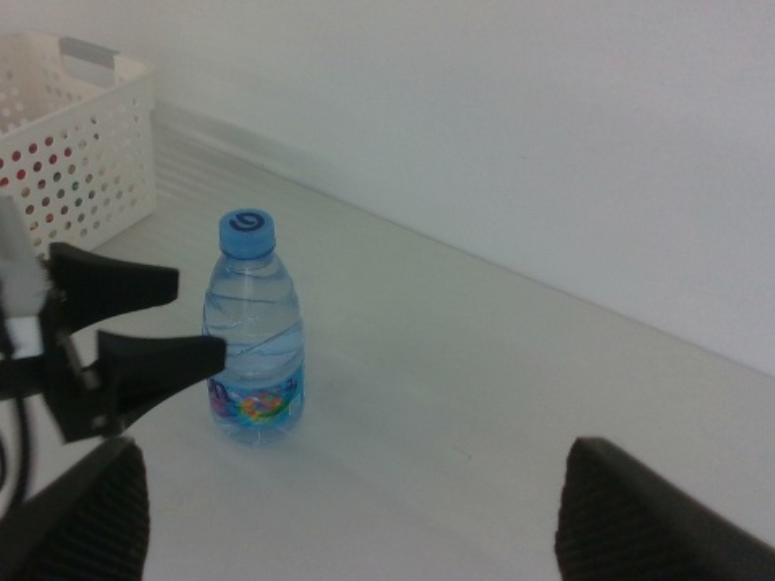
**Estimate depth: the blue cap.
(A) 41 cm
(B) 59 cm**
(A)

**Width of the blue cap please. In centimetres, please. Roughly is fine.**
3 cm.

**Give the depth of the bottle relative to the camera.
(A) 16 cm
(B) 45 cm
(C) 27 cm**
(B)

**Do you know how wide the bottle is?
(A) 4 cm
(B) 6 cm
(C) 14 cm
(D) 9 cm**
(B)

